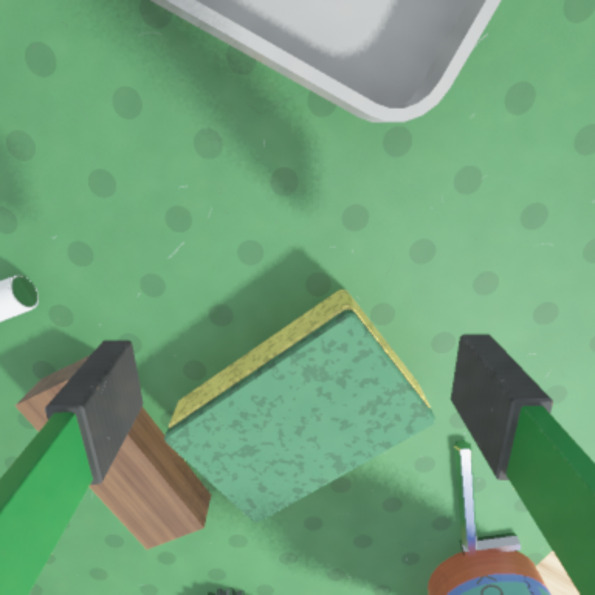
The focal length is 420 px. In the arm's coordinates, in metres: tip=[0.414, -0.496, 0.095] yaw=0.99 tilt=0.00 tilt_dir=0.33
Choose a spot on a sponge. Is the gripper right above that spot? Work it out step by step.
Sponge: at (299, 409)
Where the gripper would land: (293, 291)
Offset right in the picture ≈ 0.002 m
Offset up in the picture ≈ -0.039 m
Picture right, in the arm's axes = (cos(yaw), sin(yaw)) = (cos(0.99), sin(0.99)) = (0.549, 0.836)
Picture up, in the arm's axes = (-sin(yaw), cos(yaw)) = (-0.836, 0.549)
Move = offset right × picture right + offset up × picture up = 0.002 × (0.549, 0.836) + (-0.039) × (-0.836, 0.549) = (0.034, -0.020) m
Target = tip + move = (0.414, -0.496) + (0.034, -0.020) = (0.448, -0.516) m
Length of the move = √(0.034² + (-0.020)²) = 0.039 m
Lined up (within 0.02 m)? 0.039 ≥ 0.02, so no
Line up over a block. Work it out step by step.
Block: at (137, 473)
Where the gripper would land: (293, 291)
Offset right in the picture ≈ -0.070 m
Offset up in the picture ≈ -0.077 m
Picture right, in the arm's axes = (cos(yaw), sin(yaw)) = (cos(0.99), sin(0.99)) = (0.549, 0.836)
Picture up, in the arm's axes = (-sin(yaw), cos(yaw)) = (-0.836, 0.549)
Move = offset right × picture right + offset up × picture up = -0.070 × (0.549, 0.836) + (-0.077) × (-0.836, 0.549) = (0.026, -0.101) m
Target = tip + move = (0.414, -0.496) + (0.026, -0.101) = (0.440, -0.597) m
Length of the move = √(0.026² + (-0.101)²) = 0.104 m
Lined up already (within 0.02 m)? 0.104 ≥ 0.02, so no
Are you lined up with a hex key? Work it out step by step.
Hex key: at (467, 510)
Where the gripper would land: (293, 291)
Offset right in the picture ≈ 0.083 m
Offset up in the picture ≈ -0.116 m
Picture right, in the arm's axes = (cos(yaw), sin(yaw)) = (cos(0.99), sin(0.99)) = (0.549, 0.836)
Picture up, in the arm's axes = (-sin(yaw), cos(yaw)) = (-0.836, 0.549)
Move = offset right × picture right + offset up × picture up = 0.083 × (0.549, 0.836) + (-0.116) × (-0.836, 0.549) = (0.143, 0.006) m
Target = tip + move = (0.414, -0.496) + (0.143, 0.006) = (0.557, -0.490) m
Length of the move = √(0.143² + 0.006²) = 0.143 m
Lined up (within 0.02 m)? 0.143 ≥ 0.02, so no
